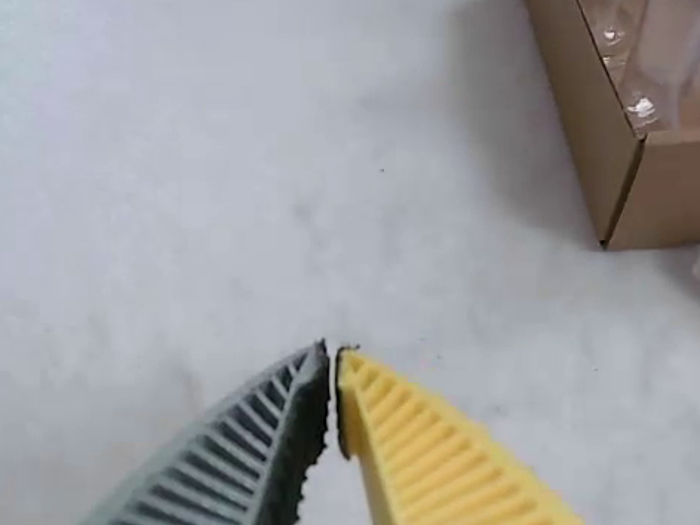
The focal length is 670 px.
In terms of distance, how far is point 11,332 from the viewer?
0.824ft

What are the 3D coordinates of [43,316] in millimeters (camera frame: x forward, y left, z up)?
(253, 113, -20)

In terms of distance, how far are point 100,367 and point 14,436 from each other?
33mm

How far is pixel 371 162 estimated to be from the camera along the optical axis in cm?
27.1

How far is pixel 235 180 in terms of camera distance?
277 mm

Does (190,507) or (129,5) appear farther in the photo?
(129,5)

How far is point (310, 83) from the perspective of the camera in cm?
30.2

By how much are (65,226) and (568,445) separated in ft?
0.681

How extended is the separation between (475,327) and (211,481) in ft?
0.474

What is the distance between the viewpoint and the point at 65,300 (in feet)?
0.839

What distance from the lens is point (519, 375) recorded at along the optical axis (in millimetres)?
215

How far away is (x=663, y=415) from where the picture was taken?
20.2cm

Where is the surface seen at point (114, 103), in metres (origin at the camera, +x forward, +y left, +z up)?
(0.315, 0.110, 0.075)

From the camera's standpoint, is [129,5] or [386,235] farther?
[129,5]

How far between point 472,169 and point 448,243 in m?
0.037

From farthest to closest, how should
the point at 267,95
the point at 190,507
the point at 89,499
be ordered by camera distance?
the point at 267,95
the point at 89,499
the point at 190,507

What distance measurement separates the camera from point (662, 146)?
197 mm

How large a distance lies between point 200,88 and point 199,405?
156mm

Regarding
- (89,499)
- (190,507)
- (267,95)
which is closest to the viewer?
(190,507)

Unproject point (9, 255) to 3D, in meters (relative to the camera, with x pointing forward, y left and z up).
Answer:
(0.271, 0.135, 0.003)

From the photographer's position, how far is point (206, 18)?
34.2 cm

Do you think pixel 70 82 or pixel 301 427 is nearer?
pixel 301 427

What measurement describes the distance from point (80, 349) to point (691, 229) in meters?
0.219
